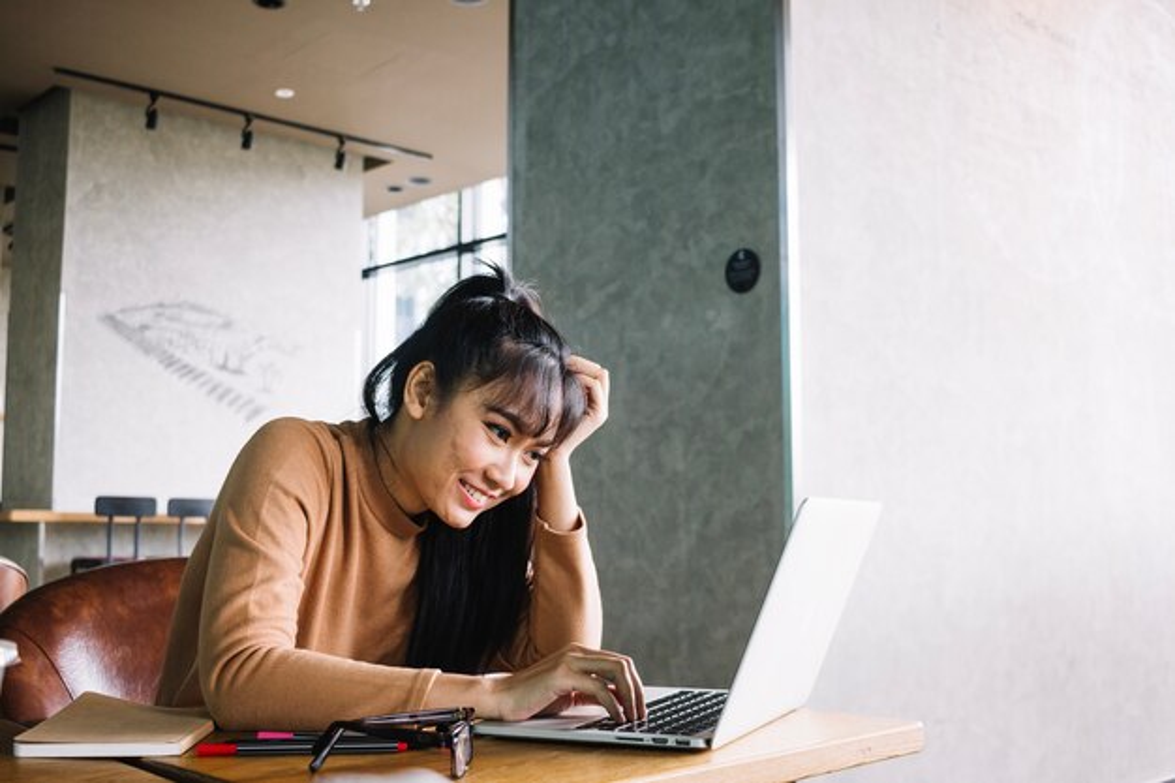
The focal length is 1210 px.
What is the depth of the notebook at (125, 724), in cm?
105.1
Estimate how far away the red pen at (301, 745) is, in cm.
102.5
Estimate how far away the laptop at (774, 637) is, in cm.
113.4
